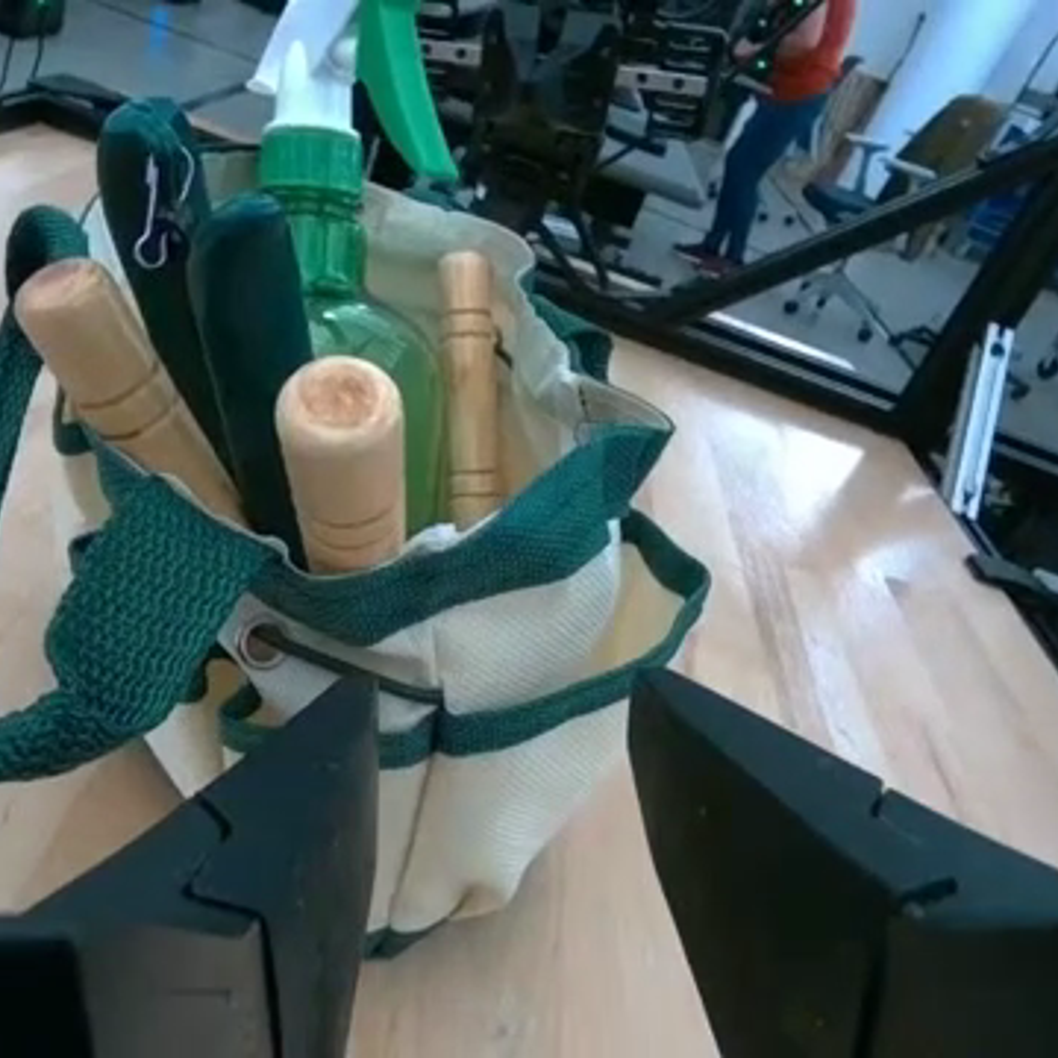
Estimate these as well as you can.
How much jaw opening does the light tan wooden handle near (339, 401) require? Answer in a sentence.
It's about 16mm across.

